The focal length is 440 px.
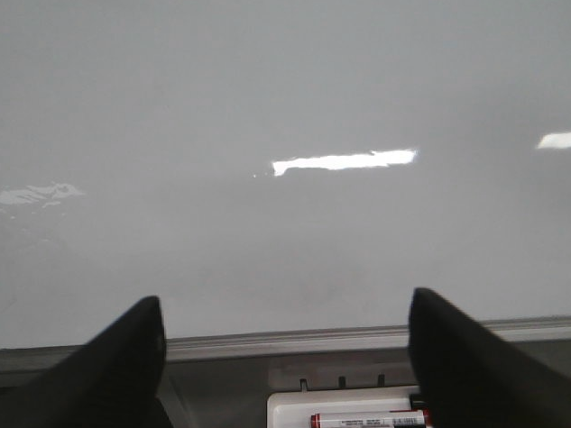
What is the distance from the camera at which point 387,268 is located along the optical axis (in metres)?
0.35

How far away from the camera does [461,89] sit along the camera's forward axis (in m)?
0.33

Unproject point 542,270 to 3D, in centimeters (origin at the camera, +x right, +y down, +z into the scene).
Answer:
(19.5, 4.3, 33.8)

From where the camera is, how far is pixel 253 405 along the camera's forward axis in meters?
0.48

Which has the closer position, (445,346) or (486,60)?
(445,346)

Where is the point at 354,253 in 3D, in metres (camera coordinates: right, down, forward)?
(0.054, 0.031, 0.346)

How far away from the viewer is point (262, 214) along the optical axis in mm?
348

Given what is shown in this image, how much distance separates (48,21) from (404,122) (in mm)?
286

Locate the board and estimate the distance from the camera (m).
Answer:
[284,105], 0.338 m

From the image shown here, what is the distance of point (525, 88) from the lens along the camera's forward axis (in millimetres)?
325

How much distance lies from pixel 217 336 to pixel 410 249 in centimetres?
16.9

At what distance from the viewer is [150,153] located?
349 millimetres

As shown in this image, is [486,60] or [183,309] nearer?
[486,60]

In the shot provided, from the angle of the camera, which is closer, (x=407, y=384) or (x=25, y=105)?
(x=25, y=105)

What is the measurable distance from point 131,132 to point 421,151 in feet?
0.74

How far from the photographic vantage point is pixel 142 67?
1.121ft

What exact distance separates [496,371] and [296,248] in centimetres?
27.3

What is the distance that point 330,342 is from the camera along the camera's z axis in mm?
353
